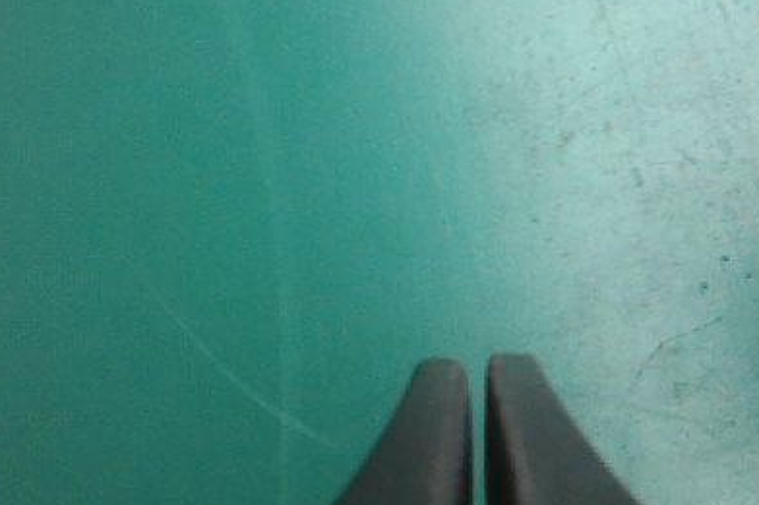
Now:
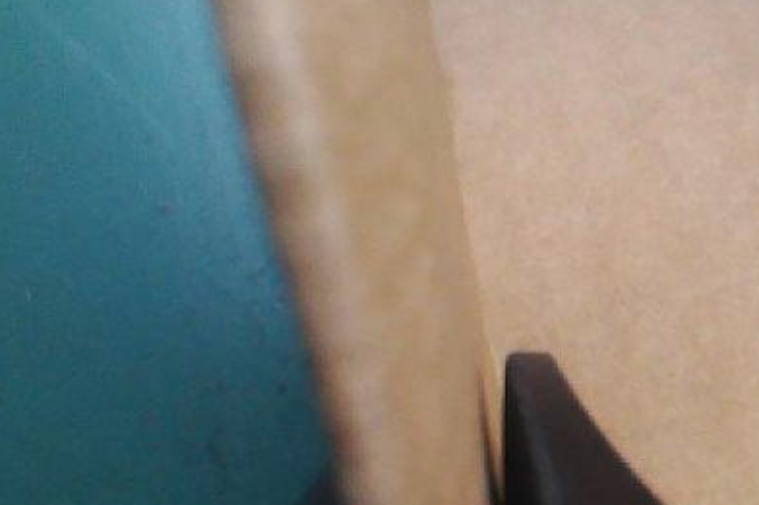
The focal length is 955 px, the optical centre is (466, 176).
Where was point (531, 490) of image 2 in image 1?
on the gripper
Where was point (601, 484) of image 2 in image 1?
on the gripper
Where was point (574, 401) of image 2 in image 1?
on the gripper
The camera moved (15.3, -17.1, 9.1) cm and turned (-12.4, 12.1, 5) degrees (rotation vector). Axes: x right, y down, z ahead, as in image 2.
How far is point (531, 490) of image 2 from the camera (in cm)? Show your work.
Match in image 1: it moves with the camera, so can't triangulate
Depth ≈ 8.6 cm
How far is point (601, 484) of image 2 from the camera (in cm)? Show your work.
Match in image 1: it moves with the camera, so can't triangulate
Depth ≈ 8.5 cm
